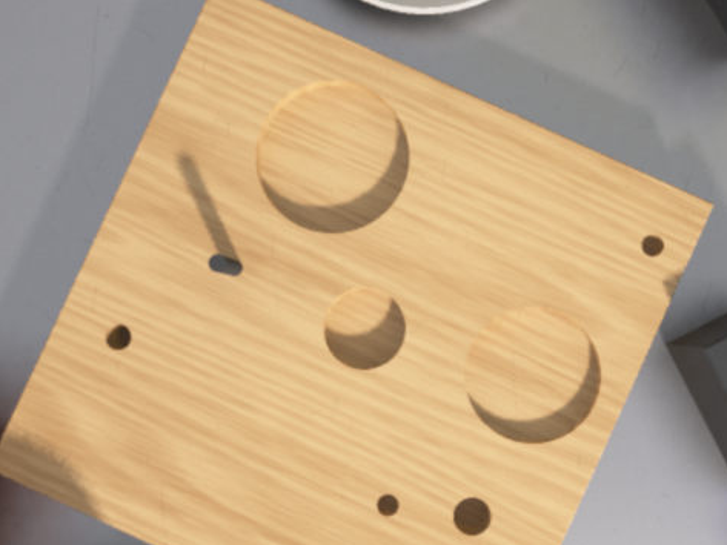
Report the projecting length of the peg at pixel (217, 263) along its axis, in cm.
2.7cm
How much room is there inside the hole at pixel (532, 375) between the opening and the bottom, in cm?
0.6cm
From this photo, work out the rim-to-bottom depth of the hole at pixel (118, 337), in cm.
1.4cm
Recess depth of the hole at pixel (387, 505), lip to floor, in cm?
0.8cm
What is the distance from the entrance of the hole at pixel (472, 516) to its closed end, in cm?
1.3cm
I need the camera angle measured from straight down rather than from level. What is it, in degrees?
4 degrees
